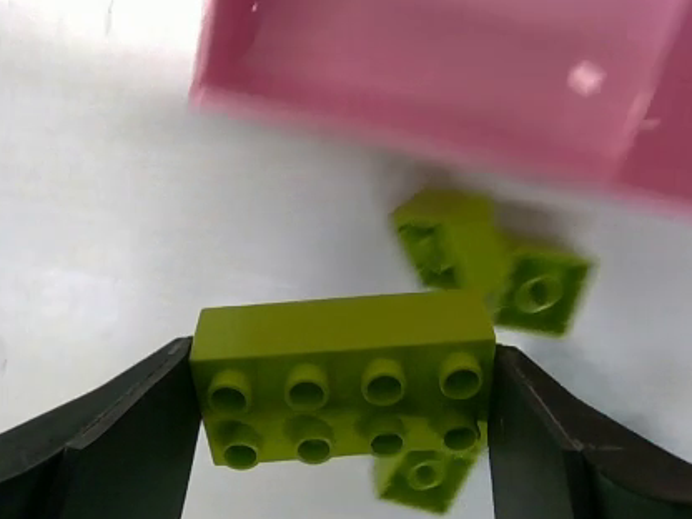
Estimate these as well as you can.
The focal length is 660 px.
closer one (pixel (553, 410), pixel (411, 503)) = pixel (553, 410)
far object pixel (368, 125) vs pixel (82, 98) = pixel (82, 98)
camera depth of pixel (37, 361) = 24.8 cm
pixel (155, 207) depth from viewpoint = 23.1 cm
